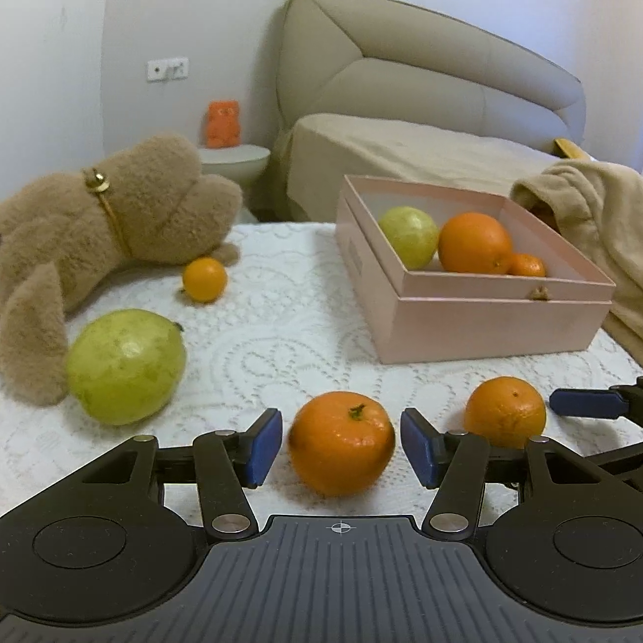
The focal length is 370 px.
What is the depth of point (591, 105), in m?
1.614
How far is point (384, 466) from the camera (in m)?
0.144
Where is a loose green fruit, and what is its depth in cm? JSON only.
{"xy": [125, 366], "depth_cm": 15.2}
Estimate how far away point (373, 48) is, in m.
1.139
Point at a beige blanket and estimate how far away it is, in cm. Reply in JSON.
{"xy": [635, 247], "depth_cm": 28.9}
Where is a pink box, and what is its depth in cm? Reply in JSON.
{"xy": [486, 292], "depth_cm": 22.0}
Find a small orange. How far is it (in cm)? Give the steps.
Position in the image: (204, 279)
Edges: (203, 305), (205, 256)
Span in pixels = sqrt((205 - 203)^2 + (305 - 256)^2) = 49 px
True span: about 3.7 cm
Distance = focal length * true span / span in pixels = 370 * 3.7 / 49 = 27.9 cm
